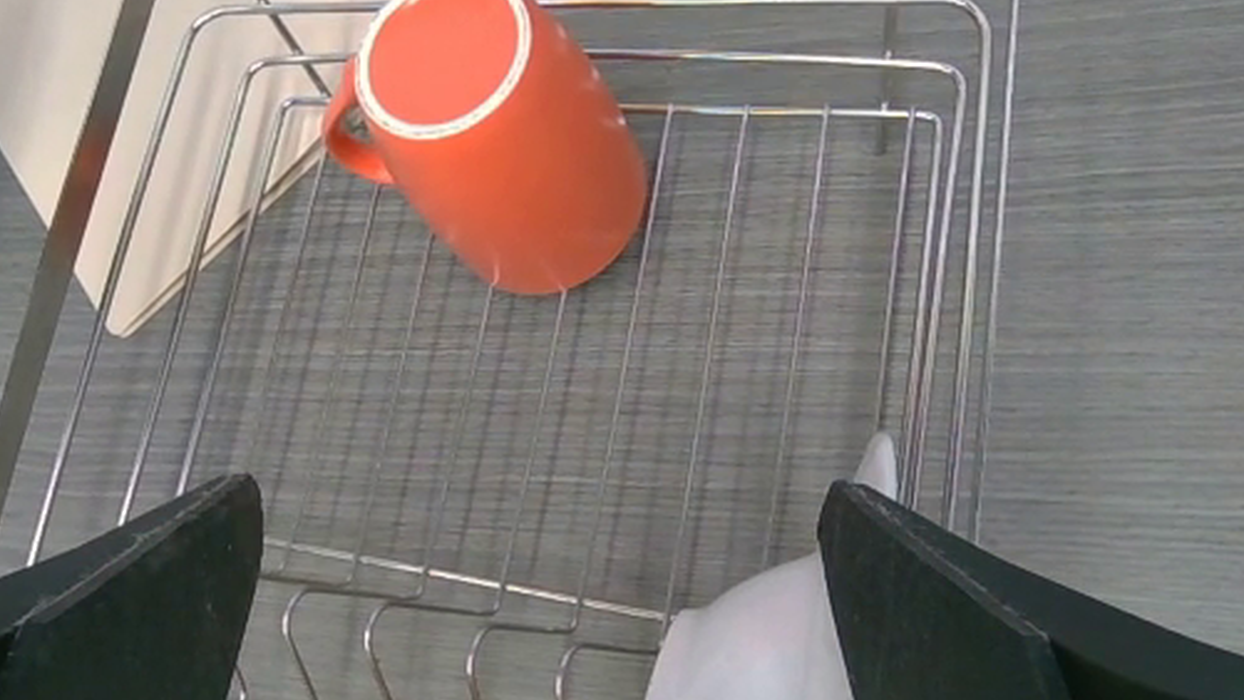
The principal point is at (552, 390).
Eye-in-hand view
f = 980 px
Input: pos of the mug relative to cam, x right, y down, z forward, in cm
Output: (-1.2, -7.6, 28.7)
